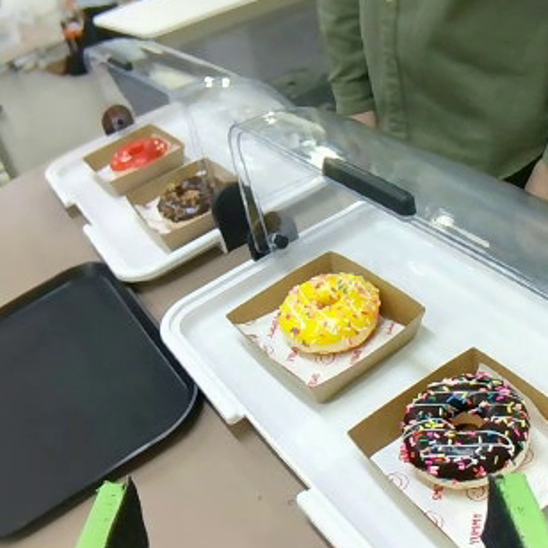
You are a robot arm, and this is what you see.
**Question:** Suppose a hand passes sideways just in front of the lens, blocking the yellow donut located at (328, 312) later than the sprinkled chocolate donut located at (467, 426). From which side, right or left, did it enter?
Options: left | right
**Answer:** right

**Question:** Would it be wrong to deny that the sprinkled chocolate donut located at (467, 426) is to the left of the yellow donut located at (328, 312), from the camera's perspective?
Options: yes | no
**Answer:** no

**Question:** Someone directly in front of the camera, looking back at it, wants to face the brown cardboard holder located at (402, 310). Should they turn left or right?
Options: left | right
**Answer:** left

